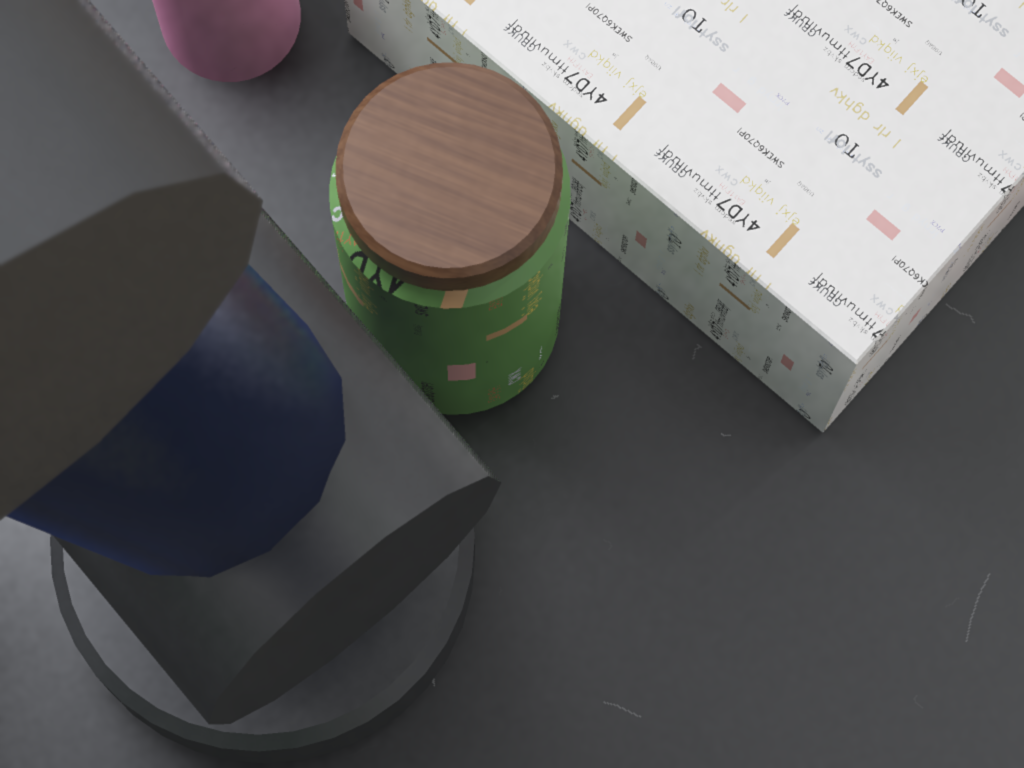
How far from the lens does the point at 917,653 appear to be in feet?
2.612

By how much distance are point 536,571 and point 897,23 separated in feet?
0.606

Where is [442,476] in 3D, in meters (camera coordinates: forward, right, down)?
(0.635, -0.016, 0.021)

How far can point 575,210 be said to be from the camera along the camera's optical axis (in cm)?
81.4

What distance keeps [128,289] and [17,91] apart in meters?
0.036

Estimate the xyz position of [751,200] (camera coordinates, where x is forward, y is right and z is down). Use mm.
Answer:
(747, 64, -49)

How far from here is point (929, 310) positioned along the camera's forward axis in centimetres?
81.5

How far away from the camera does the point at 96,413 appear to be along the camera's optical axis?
395 mm

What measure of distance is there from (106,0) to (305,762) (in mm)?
238

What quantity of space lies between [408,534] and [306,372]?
0.066 m

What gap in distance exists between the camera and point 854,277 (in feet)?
2.432

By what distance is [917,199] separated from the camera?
747mm

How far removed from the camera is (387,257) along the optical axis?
0.684 metres

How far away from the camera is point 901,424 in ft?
2.668

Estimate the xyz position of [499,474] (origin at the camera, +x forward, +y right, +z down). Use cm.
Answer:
(80.8, -0.4, 2.6)

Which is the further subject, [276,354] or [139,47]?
[139,47]

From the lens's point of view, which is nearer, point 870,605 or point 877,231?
point 877,231

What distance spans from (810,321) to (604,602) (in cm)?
11.2

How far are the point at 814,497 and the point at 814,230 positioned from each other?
97 millimetres

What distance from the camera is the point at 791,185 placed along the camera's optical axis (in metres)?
0.748

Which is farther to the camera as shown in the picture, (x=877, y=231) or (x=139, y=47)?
(x=139, y=47)

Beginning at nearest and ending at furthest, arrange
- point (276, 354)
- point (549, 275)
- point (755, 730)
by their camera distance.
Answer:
point (276, 354) → point (549, 275) → point (755, 730)

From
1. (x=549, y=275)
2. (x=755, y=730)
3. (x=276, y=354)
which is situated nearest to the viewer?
(x=276, y=354)
